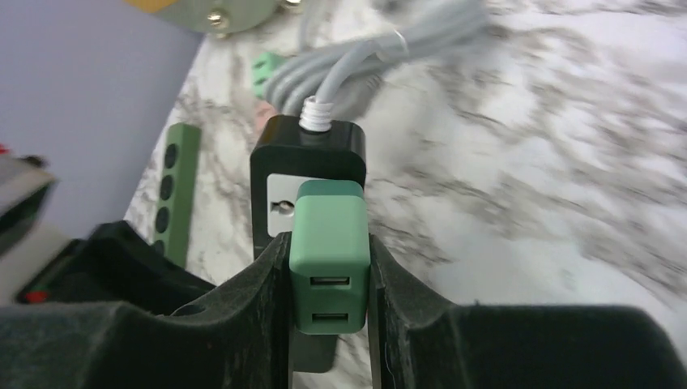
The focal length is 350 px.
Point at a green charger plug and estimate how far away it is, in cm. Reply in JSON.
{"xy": [330, 238], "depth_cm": 11.6}
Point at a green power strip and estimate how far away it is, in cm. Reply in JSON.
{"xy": [182, 149], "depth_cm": 48.0}
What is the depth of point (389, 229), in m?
0.301
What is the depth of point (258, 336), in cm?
8.3
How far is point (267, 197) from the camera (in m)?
0.155
